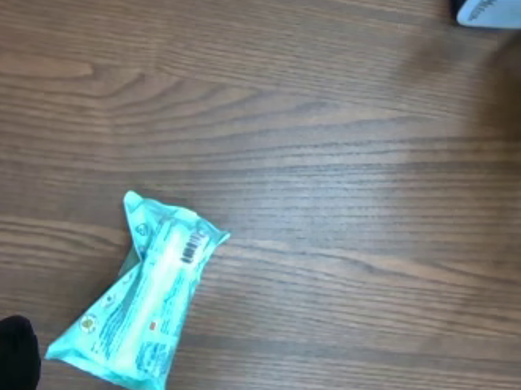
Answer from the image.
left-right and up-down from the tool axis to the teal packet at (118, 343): 11.8 cm left and 17.9 cm down.
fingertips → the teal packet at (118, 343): 27.9 cm.
